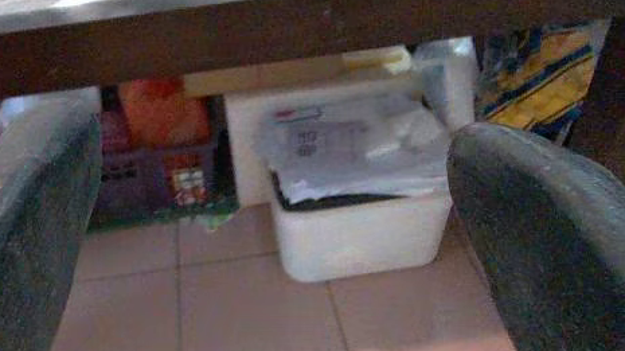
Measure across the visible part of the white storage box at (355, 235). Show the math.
True size: about 29.4 cm
Edge pixels: (277, 232), (440, 240)
Apparent size = sqrt((440 - 277)^2 + (240 - 232)^2) = 163 px
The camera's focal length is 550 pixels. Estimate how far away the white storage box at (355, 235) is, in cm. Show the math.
Distance = focal length * true size / apparent size = 550 * 29.4 / 163 = 99.2 cm
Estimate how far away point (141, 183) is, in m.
1.11
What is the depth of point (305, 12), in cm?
45.5
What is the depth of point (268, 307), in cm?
98.1
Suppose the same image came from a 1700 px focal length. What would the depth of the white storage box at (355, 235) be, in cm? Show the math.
Distance = focal length * true size / apparent size = 1700 * 29.4 / 163 = 306.6 cm
